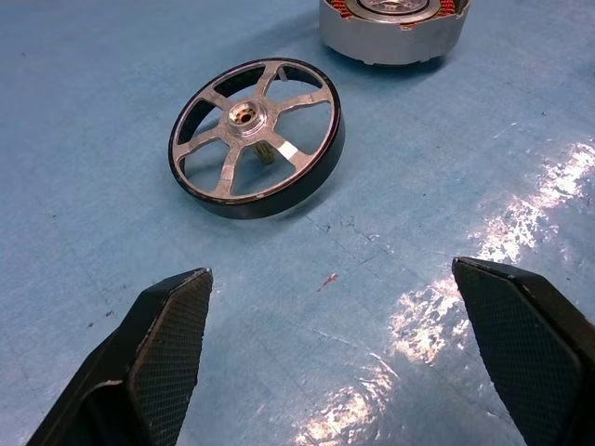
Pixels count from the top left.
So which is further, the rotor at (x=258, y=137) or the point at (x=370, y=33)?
The point at (x=370, y=33).
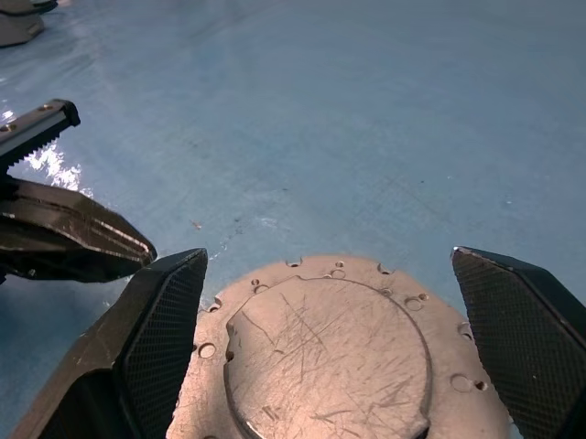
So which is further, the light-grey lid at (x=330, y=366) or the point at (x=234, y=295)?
The point at (x=234, y=295).
